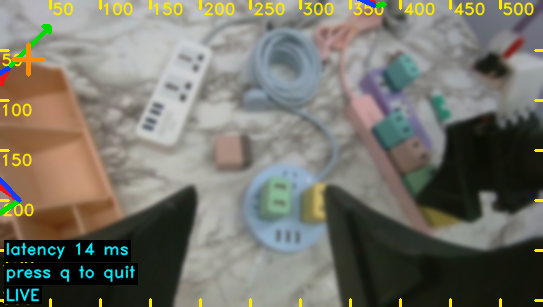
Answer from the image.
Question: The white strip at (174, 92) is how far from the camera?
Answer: 348 mm

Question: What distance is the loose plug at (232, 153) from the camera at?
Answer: 346 mm

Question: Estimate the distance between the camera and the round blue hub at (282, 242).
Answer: 322 mm

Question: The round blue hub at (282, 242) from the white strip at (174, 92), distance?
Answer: 226 mm

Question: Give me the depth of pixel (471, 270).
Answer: 46 mm

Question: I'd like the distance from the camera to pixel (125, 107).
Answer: 355 mm

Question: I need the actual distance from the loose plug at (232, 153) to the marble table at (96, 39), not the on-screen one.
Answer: 250 mm

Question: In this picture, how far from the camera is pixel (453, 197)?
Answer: 294 mm

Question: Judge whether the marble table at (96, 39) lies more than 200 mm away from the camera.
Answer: yes

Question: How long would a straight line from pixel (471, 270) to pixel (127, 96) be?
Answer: 399 mm

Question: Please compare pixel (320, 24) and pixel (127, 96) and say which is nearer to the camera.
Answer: pixel (127, 96)

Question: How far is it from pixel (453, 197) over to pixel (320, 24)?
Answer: 376 mm

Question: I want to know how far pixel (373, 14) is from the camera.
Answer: 537 mm

